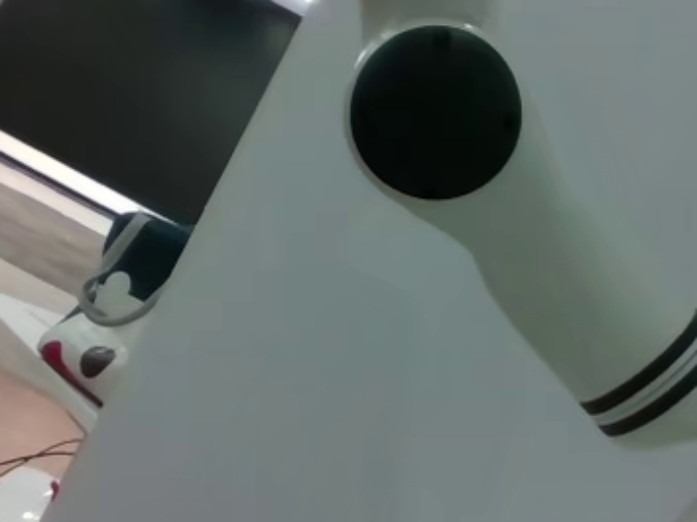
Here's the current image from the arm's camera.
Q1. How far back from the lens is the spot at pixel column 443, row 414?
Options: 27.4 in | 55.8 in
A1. 27.4 in

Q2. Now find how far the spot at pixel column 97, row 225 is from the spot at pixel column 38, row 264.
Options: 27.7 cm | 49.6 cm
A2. 27.7 cm

